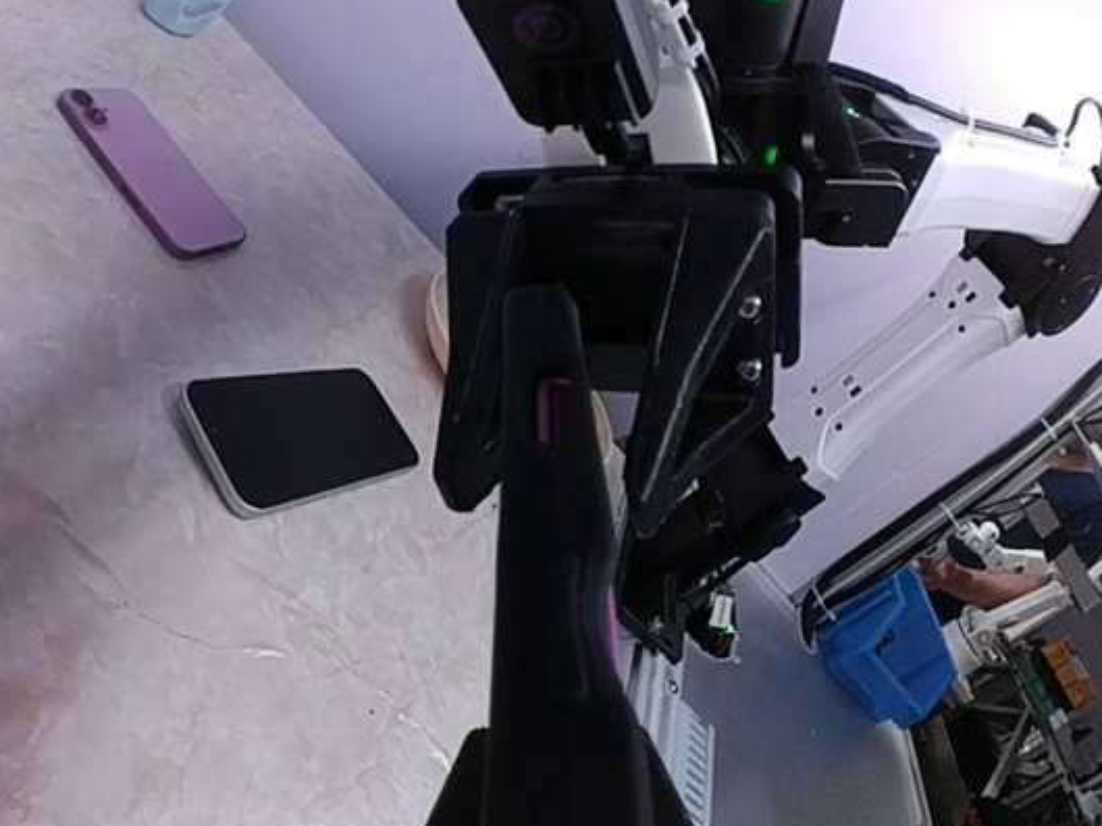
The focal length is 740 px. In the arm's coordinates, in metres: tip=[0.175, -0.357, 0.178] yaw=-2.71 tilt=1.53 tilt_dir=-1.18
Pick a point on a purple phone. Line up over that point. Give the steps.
Purple phone: at (150, 169)
Going straight down, the gripper lands: below the picture
Gap right in the picture ≈ -0.182 m
Gap up in the picture ≈ 0.345 m
Picture right, in the arm's axes = (cos(yaw), sin(yaw)) = (cos(-2.71), sin(-2.71)) = (-0.908, -0.418)
Picture up, in the arm's axes = (-sin(yaw), cos(yaw)) = (0.418, -0.908)
Move = gap right · picture right + gap up · picture up = -0.182 · (-0.908, -0.418) + 0.345 · (0.418, -0.908) = (0.309, -0.237) m
Goal = tip + move = (0.175, -0.357) + (0.309, -0.237) = (0.484, -0.594) m
Length of the move = √(0.309² + (-0.237)²) = 0.389 m
Lined up already (within 0.02 m)? 0.389 ≥ 0.02, so no
